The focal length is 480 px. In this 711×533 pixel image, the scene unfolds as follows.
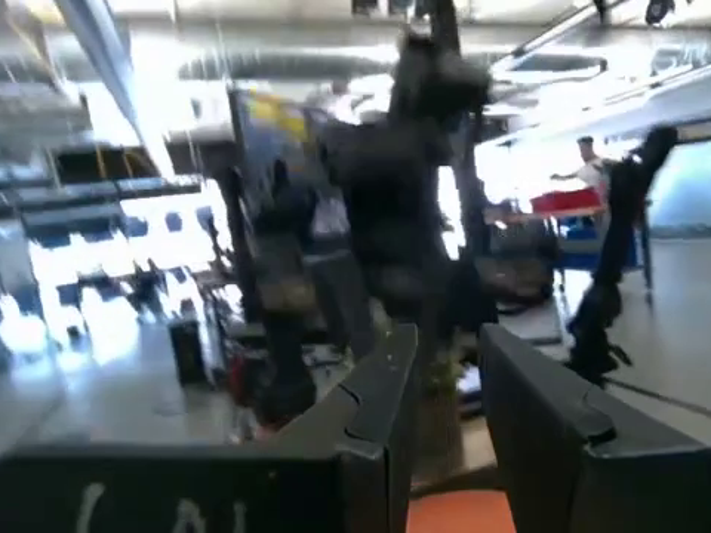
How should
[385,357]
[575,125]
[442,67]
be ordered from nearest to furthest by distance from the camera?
[385,357] < [442,67] < [575,125]

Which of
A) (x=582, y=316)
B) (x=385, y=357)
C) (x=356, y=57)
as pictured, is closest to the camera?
(x=385, y=357)

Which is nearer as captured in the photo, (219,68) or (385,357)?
(385,357)

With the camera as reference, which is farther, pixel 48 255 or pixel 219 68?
pixel 48 255

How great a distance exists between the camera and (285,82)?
372.6 cm

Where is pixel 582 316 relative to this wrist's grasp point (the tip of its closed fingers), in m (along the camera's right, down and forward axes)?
(0.395, 0.071, 0.732)

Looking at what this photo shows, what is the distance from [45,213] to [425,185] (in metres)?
5.224

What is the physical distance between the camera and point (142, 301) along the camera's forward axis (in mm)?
4768

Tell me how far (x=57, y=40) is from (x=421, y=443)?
12.800ft

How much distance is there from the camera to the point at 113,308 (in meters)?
4.728

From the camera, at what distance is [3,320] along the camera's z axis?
4.564 m

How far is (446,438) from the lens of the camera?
25.64 inches

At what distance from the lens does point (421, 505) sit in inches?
22.53

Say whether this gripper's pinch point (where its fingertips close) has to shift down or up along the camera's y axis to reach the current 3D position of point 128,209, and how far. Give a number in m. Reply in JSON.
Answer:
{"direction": "up", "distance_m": 0.554}

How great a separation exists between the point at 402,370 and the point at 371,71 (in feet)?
13.189

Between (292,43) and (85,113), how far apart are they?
1.874 meters

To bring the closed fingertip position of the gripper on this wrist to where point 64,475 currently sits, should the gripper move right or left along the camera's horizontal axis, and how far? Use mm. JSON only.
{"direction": "left", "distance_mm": 42}

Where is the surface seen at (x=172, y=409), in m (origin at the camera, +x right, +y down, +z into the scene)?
(-1.169, 0.921, 3.187)

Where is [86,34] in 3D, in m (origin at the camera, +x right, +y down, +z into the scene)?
(-1.269, -1.100, 2.396)

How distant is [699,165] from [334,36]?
144.87 inches

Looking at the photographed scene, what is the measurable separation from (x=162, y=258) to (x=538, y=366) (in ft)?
16.443

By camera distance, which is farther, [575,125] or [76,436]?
[575,125]

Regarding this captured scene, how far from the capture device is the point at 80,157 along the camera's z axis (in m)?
4.611

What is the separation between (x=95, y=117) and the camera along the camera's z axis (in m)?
4.179

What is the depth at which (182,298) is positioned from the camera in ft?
15.734

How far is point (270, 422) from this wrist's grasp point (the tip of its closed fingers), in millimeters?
659

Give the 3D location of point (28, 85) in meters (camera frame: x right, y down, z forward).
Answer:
(-2.285, -1.275, 3.586)
